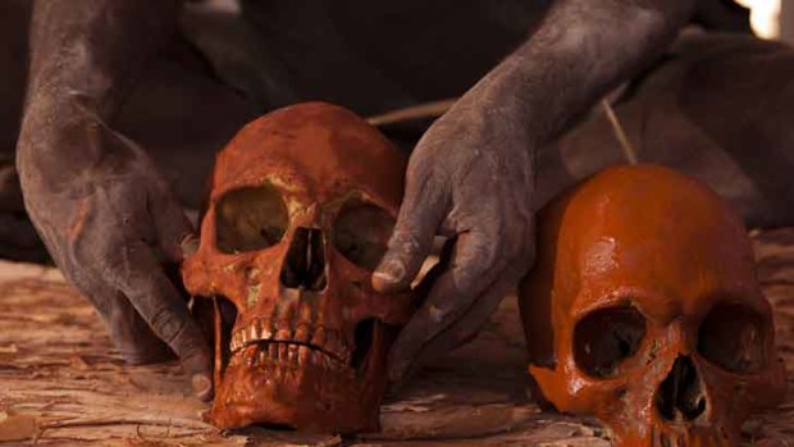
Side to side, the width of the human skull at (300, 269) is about 0.15 metres.
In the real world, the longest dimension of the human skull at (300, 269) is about 0.21 metres.
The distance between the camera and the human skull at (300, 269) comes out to 1.31 metres.
